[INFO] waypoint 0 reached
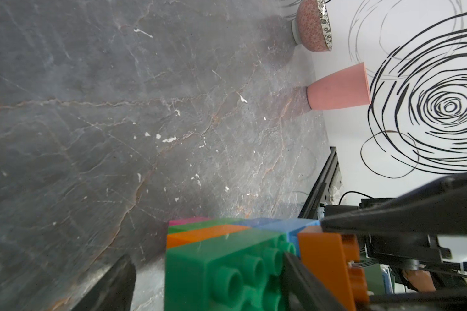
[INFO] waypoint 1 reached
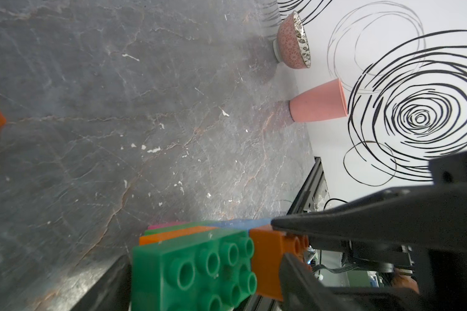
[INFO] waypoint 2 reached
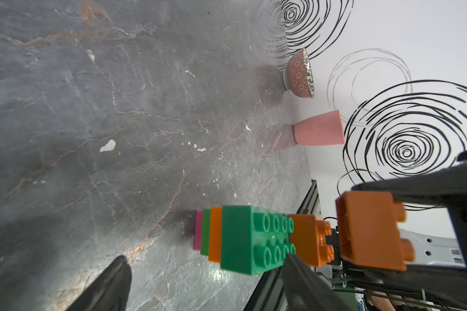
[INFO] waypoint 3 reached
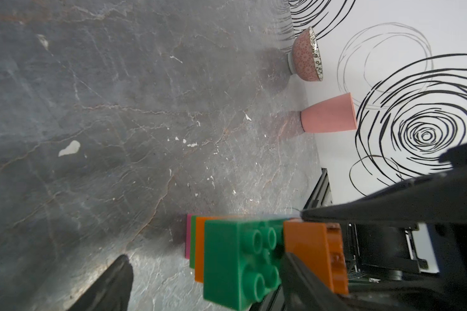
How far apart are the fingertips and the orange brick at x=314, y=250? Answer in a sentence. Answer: The gap between the jaw tips and the orange brick at x=314, y=250 is about 51 mm.
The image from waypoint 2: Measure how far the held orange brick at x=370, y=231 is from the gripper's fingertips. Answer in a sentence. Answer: Measured from the fingertips, the held orange brick at x=370, y=231 is 78 mm away.
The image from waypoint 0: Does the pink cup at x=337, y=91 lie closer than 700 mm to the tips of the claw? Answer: Yep
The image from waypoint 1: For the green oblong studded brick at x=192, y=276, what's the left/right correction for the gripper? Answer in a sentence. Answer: Centering the tool tip on the green oblong studded brick at x=192, y=276 calls for a sideways translation of 5 mm left.
